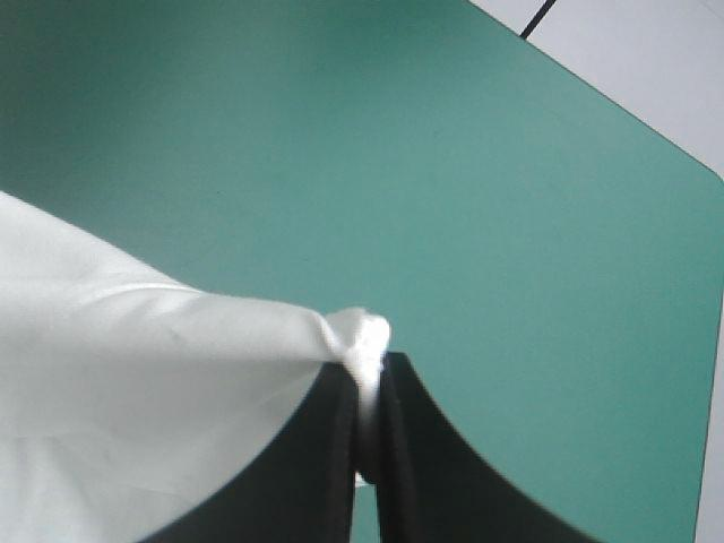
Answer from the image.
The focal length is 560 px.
Could you check if the spot at pixel (524,76) is closer to the camera than 300 millimeters? (yes/no)
no
Could you check if the spot at pixel (545,519) is closer to the camera than 30 millimeters? (yes/no)
no
Could you check if the spot at pixel (414,243) is closer to the camera than 800 millimeters? (yes/no)
yes
Could you check if the spot at pixel (290,34) is closer to the camera than 210 millimeters? (yes/no)
no
